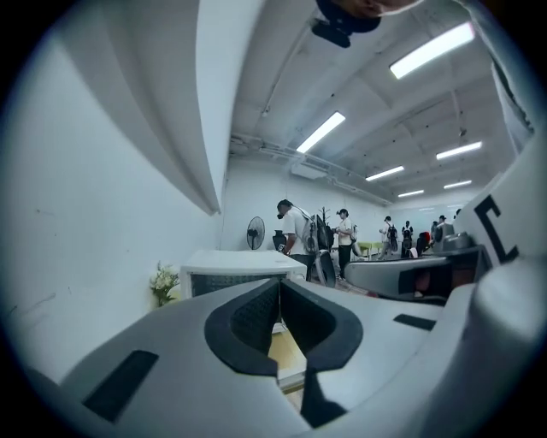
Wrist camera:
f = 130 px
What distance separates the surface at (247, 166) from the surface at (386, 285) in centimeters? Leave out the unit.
386
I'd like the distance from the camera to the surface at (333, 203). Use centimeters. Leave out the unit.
430
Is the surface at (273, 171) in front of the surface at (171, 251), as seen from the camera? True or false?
false
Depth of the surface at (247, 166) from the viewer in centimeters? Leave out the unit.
351
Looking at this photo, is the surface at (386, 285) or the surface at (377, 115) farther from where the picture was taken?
surface at (377, 115)
